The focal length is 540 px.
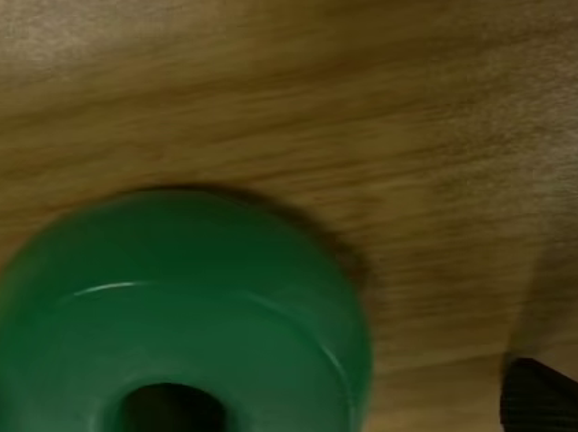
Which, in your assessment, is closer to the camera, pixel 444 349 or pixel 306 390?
pixel 306 390

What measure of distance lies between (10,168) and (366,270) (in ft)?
0.176

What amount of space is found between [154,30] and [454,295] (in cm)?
6.1

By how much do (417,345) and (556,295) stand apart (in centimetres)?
2.4

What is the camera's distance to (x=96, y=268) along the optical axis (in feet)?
0.199

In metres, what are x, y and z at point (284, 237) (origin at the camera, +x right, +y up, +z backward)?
(-0.001, -0.003, -0.070)

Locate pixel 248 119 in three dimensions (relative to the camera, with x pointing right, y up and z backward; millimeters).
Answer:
(-5, 13, -69)

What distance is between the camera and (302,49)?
0.065m

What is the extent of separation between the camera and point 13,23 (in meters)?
0.061

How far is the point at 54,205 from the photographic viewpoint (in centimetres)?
7.4

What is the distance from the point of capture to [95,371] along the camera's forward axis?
0.065 meters

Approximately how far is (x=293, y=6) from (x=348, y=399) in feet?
0.166

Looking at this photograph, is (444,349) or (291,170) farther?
(444,349)

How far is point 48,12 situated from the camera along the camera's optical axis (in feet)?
0.198

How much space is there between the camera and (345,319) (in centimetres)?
7.2

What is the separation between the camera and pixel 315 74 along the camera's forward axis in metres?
0.067

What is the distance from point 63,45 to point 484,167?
0.057 meters

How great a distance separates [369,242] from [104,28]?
0.047 metres

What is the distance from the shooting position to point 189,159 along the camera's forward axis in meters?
0.072

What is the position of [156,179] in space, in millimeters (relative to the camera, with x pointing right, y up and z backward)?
(-18, 5, -73)
